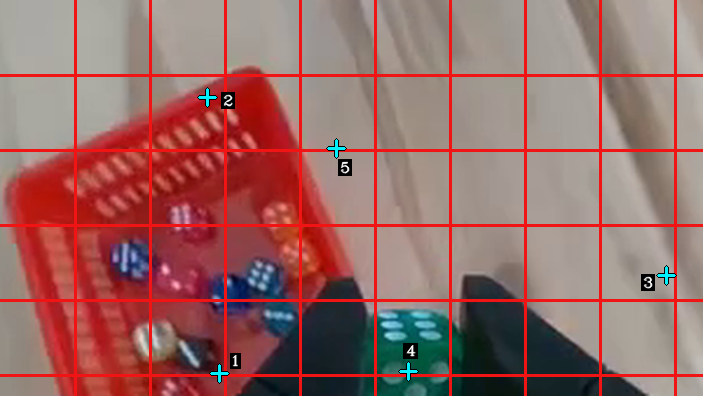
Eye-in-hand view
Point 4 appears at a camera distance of 98 millimetres.
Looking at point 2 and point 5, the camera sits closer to point 2.
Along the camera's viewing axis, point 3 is 309 millimetres out.
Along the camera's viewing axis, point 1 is 320 millimetres out.
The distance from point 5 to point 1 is 109 millimetres.
